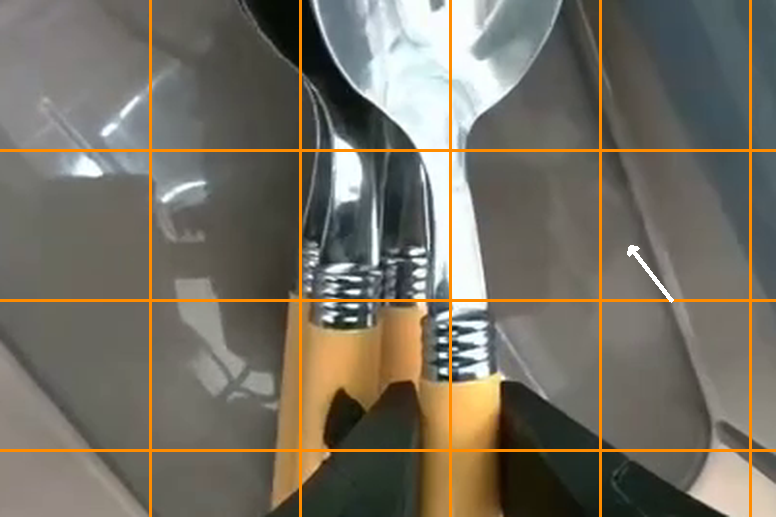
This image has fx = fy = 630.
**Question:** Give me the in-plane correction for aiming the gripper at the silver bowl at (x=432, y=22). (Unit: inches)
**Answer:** For the TCP to aim directly at the silver bowl at (x=432, y=22), the required in-plane correction is 0.3 inches to the left and 2.5 inches up.

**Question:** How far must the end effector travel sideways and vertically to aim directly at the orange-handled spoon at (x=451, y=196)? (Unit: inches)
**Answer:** Getting the TCP in line with the orange-handled spoon at (x=451, y=196) takes 0.2 inches to the left and 1.5 inches up.

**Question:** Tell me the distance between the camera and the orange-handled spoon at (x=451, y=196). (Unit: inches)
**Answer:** Measured from the camera, the orange-handled spoon at (x=451, y=196) is 3.7 inches away.

